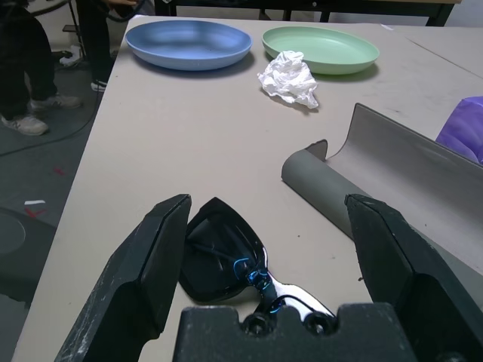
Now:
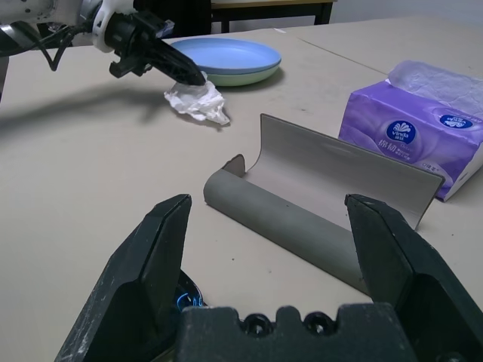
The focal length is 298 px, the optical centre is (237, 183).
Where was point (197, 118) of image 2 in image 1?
[286, 100]
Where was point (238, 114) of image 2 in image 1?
[328, 102]
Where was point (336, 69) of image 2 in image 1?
[444, 74]
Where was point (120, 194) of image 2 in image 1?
[204, 155]
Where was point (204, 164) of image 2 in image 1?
[285, 144]
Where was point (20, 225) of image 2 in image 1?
[118, 163]
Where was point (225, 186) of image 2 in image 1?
[305, 167]
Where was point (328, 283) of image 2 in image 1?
hidden
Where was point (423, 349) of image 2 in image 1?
on the gripper
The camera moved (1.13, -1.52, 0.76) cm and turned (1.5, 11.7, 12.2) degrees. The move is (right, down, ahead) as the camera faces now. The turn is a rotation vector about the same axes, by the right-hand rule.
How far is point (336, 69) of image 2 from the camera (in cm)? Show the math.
Match in image 1: (444, 74)
Lens distortion: small
Corrected for the turn = (444, 74) rotated by (-1.5, -11.7, -12.2) degrees = (340, 62)
Parallax in y = 62 − 69 = -7 px, too small to triangulate
Depth ≈ 54.8 cm
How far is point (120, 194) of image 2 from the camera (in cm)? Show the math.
Match in image 1: (204, 155)
Lens distortion: small
Corrected for the turn = (204, 155) rotated by (-1.5, -11.7, -12.2) degrees = (136, 176)
Parallax in y = 176 − 194 = -18 px
Pixels from centre = 176 − 183 = -7 px
Depth = (focal length × move down − pixels from centre × move ahead) / parallax = (298 × (-1.52) − (-7) × 0.76) / (-18) = (-452.96 − (-5.32)) / (-18) = -447.64 / (-18) = 24.9 cm
